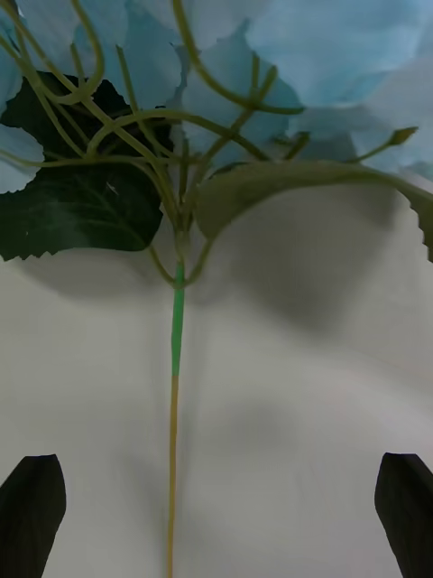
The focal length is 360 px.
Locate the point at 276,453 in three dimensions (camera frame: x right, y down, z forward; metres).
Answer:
(0.026, 0.066, 0.142)

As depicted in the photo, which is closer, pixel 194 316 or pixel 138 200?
pixel 138 200

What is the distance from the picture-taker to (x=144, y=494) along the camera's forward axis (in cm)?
15.5

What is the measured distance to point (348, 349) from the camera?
0.131 metres

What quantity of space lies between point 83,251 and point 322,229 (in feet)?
0.304

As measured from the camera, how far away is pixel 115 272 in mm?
142

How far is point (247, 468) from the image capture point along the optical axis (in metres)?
0.145

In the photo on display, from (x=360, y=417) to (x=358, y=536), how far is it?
52mm

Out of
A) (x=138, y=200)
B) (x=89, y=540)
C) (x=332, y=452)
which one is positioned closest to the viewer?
(x=138, y=200)

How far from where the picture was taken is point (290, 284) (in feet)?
0.430

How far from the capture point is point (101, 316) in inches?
5.74

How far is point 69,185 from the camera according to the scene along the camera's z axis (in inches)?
4.28

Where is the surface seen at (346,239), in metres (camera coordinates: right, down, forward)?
(0.048, -0.018, 0.126)

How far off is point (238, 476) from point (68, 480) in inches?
3.11

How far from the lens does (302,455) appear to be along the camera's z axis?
0.140 m

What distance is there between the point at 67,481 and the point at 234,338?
10.5cm

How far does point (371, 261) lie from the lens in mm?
126

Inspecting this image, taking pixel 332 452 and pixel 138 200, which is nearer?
pixel 138 200

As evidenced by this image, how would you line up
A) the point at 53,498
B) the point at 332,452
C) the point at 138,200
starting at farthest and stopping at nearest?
the point at 332,452 → the point at 138,200 → the point at 53,498

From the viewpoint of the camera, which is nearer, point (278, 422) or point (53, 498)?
point (53, 498)

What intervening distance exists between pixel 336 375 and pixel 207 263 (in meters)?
0.064

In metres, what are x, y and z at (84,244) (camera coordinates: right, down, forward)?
(-0.039, -0.014, 0.109)

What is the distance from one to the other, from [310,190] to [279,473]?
0.366 ft
